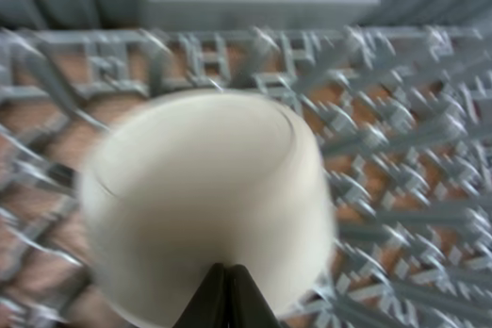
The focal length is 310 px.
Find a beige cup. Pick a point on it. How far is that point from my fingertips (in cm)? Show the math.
Where the fingertips would meet: pixel (226, 280), depth ~ 9.5 cm
Beige cup: pixel (204, 191), depth ~ 11.2 cm
Ahead = object depth - fingertip depth = 11.2 - 9.5 = 1.7 cm
Right of the fingertips ~ -0.8 cm
Down from the fingertips ~ -2.6 cm
Total distance = sqrt(ahead**2 + right**2 + down**2) = sqrt(1.7**2 + (-0.8)**2 + (-2.6)**2) = 3.2 cm
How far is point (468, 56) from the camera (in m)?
0.200
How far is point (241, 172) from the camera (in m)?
0.115
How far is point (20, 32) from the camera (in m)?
0.196
